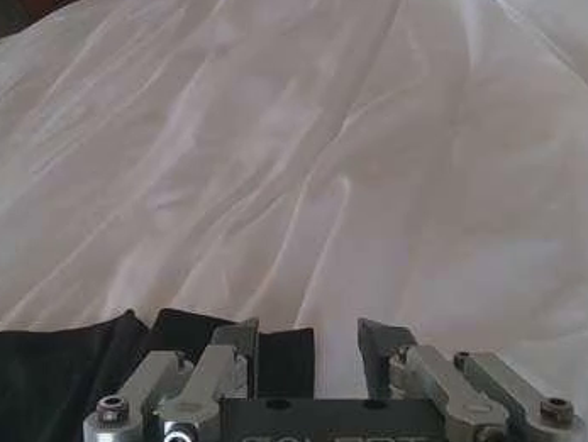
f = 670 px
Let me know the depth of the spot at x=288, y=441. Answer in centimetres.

approximately 12.7 cm

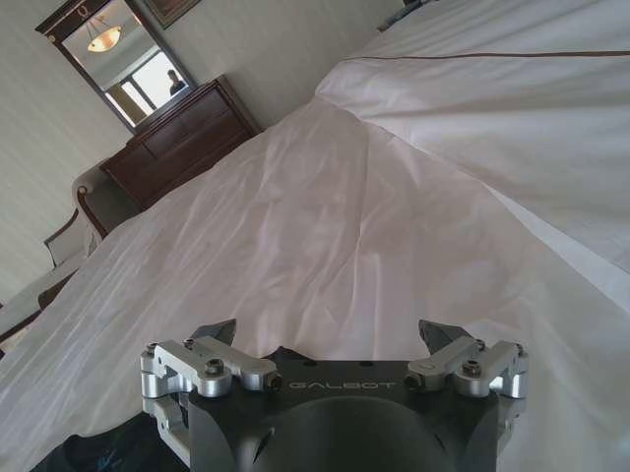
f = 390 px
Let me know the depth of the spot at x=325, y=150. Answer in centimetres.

approximately 85.2 cm

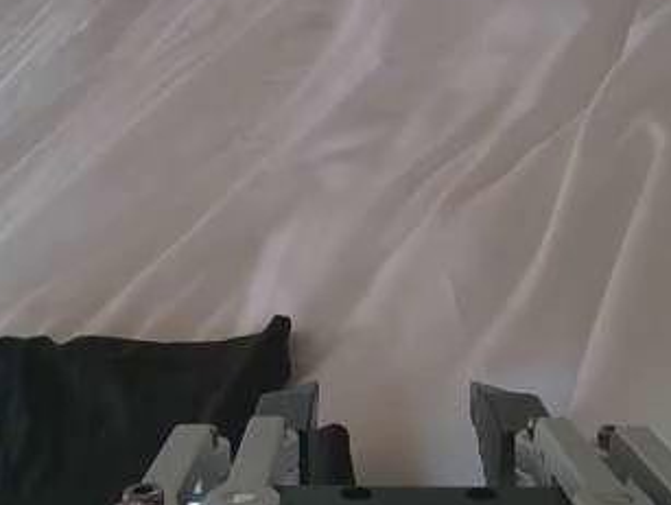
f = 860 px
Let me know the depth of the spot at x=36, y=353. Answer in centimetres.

approximately 39.7 cm

